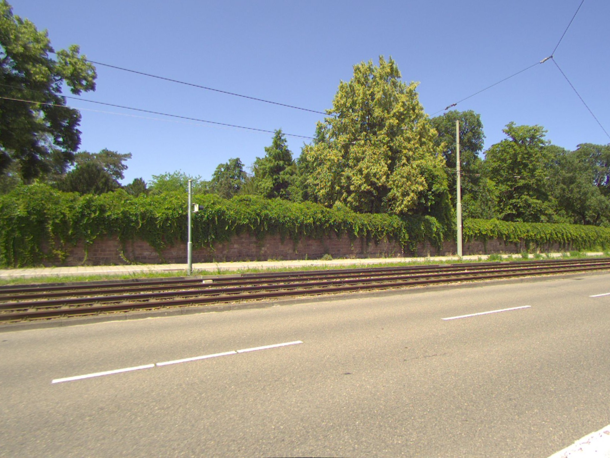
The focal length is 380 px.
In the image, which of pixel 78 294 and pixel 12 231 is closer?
pixel 78 294

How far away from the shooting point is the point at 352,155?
94.9ft

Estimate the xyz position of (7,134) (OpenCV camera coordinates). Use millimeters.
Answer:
(-13947, -4226, 17743)

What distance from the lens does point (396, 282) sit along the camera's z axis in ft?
40.9

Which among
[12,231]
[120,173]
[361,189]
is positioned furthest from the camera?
[120,173]

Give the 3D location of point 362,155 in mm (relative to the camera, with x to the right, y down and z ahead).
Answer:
(4325, -5320, 28172)

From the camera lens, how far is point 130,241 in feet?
59.8

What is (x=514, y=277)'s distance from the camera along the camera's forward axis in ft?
44.7

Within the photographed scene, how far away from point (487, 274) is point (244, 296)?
1050cm

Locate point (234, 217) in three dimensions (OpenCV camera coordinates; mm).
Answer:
(-3814, -592, 20415)

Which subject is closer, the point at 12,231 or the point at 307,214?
the point at 12,231

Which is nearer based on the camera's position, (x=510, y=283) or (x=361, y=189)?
(x=510, y=283)

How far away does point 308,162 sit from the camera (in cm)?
3691

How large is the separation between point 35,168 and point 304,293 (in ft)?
69.1

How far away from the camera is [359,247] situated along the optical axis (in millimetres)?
25553

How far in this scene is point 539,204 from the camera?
40.1 m

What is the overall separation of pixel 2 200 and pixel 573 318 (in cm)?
1956

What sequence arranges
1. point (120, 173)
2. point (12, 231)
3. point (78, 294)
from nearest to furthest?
point (78, 294)
point (12, 231)
point (120, 173)

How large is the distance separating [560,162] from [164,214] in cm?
5660

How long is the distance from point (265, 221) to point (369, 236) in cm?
799

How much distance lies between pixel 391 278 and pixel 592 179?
65.4 metres

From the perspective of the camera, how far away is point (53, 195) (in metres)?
16.5

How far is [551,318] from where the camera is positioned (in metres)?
6.79
